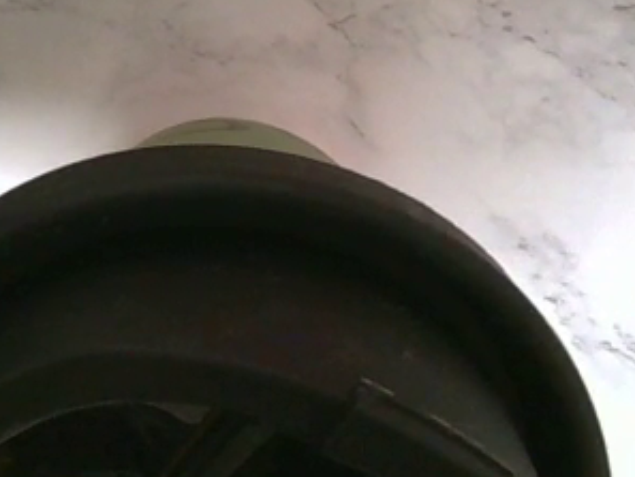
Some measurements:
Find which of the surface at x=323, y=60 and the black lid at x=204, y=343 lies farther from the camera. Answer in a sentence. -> Out of the surface at x=323, y=60 and the black lid at x=204, y=343, the one further from the camera is the surface at x=323, y=60.
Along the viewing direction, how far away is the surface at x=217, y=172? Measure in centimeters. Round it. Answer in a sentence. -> The distance from the camera to the surface at x=217, y=172 is 8 centimeters.
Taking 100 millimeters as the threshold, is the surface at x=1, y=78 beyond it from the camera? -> Yes
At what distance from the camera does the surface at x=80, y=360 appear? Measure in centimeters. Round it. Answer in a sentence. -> In camera coordinates, the surface at x=80, y=360 has a depth of 7 centimeters.
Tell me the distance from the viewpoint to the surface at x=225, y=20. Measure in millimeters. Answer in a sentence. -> From the lens, the surface at x=225, y=20 is about 181 millimeters away.
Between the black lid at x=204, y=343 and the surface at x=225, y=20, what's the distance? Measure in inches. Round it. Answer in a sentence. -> A string stretched from the black lid at x=204, y=343 to the surface at x=225, y=20 would measure 5 inches.
